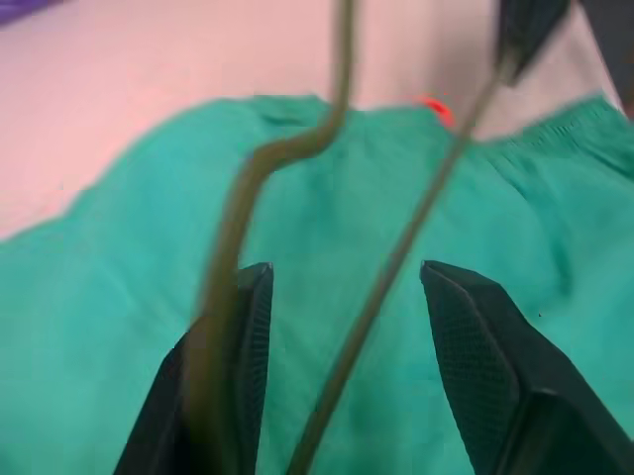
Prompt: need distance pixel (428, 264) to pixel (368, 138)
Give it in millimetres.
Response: About 154 millimetres.

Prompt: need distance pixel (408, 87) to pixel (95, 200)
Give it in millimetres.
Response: About 233 millimetres.

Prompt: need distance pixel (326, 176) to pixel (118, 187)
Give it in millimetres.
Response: About 130 millimetres.

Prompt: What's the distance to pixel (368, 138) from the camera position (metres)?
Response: About 0.238 metres.

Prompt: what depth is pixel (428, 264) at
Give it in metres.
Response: About 0.099 metres.

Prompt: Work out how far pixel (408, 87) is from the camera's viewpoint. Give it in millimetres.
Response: About 296 millimetres.

